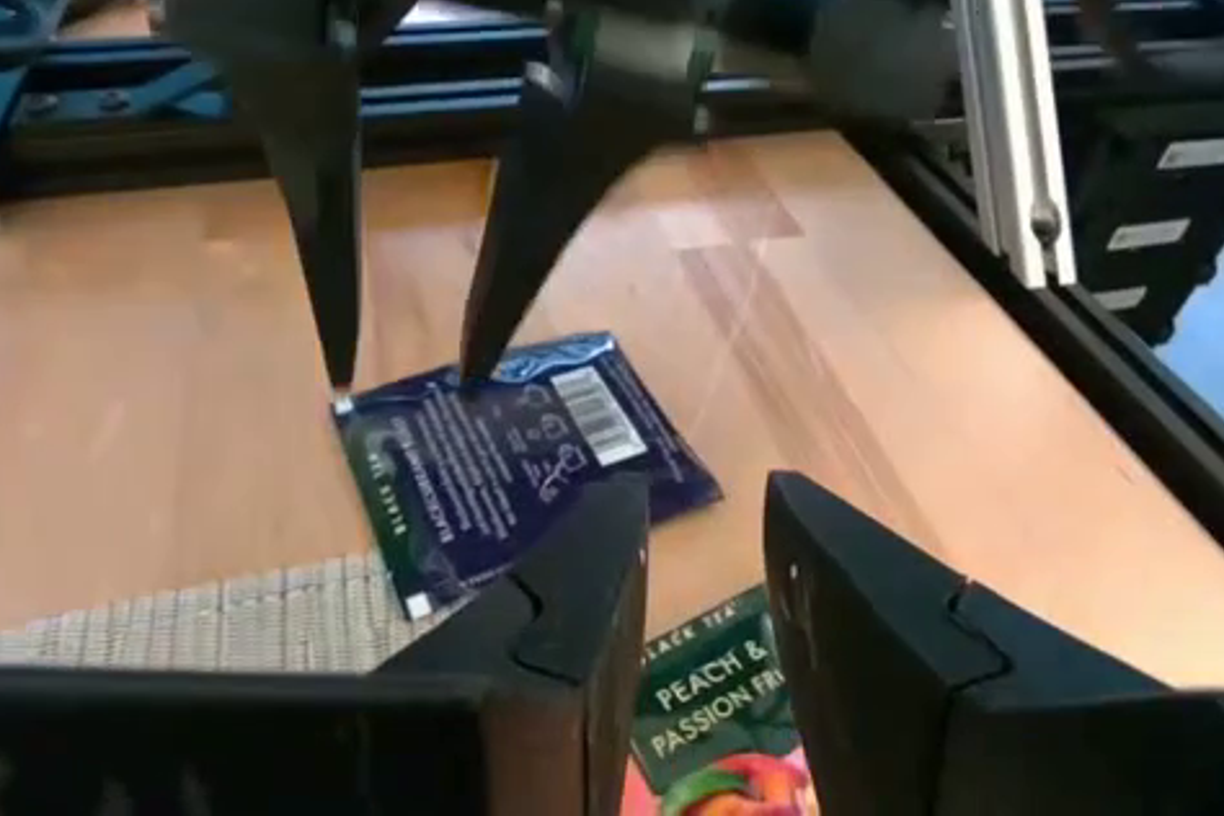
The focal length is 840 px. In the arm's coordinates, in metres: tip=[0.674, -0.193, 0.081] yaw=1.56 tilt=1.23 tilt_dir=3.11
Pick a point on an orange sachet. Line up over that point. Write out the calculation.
Orange sachet: at (721, 714)
Where the gripper would land: (641, 741)
Error right in the image ≈ 0.015 m
Error up in the image ≈ 0.006 m
Image right, in the arm's axes = (cos(yaw), sin(yaw)) = (cos(1.56), sin(1.56)) = (0.011, 1.000)
Image up, in the arm's axes = (-sin(yaw), cos(yaw)) = (-1.000, 0.011)
Move = error right × image right + error up × image up = 0.015 × (0.011, 1.000) + 0.006 × (-1.000, 0.011) = (-0.006, 0.015) m
Goal = tip + move = (0.674, -0.193) + (-0.006, 0.015) = (0.668, -0.178) m
Length of the move = √((-0.006)² + 0.015²) = 0.016 m
Lined up already (within 0.02 m)? 0.016 < 0.02, so yes
